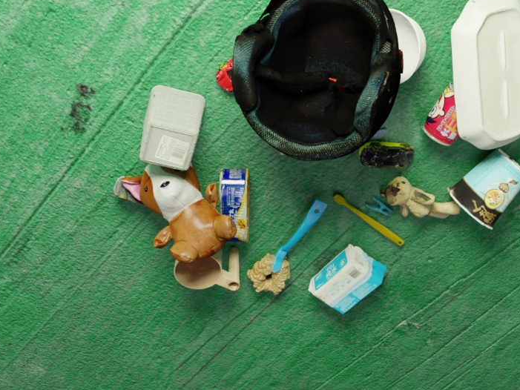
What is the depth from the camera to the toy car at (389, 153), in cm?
121.6
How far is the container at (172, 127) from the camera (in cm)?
109.4
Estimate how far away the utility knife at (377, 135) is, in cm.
120.1
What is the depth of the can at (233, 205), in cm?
121.2
